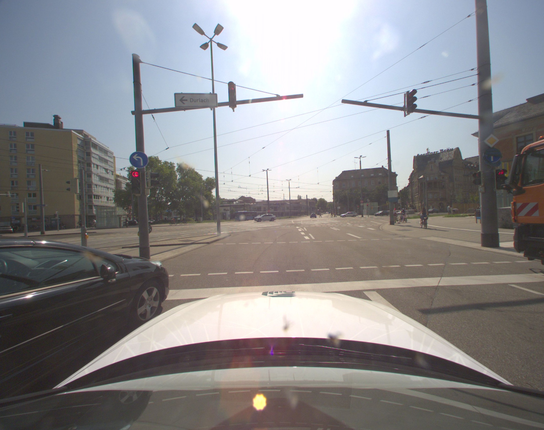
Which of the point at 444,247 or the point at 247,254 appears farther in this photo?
the point at 444,247

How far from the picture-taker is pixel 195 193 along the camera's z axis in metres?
66.8

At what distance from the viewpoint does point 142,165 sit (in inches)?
287

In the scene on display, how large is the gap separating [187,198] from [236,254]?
62136 millimetres

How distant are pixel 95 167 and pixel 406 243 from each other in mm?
71624

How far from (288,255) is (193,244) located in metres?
5.83

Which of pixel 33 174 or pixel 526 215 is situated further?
pixel 33 174

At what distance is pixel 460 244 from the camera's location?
9305 mm

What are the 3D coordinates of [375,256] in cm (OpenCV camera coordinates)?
(354, 148, 725)

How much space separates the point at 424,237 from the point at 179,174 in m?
73.3

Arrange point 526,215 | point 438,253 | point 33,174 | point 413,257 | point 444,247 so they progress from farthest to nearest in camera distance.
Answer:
1. point 33,174
2. point 444,247
3. point 438,253
4. point 413,257
5. point 526,215

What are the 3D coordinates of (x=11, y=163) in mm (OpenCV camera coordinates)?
(-58265, -10944, 44911)

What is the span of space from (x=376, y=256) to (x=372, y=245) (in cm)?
273

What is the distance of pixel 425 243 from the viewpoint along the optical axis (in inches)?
390

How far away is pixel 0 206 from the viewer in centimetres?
4413

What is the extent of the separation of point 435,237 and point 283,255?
10.1 m

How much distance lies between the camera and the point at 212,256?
7707 mm

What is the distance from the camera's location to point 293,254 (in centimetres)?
780

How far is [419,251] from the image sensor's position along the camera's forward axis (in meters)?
7.88

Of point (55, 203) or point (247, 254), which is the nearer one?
point (247, 254)

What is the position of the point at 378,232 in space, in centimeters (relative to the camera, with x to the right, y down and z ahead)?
(804, 144, 1597)

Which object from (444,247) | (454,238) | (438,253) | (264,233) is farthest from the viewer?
(264,233)

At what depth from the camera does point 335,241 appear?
445 inches
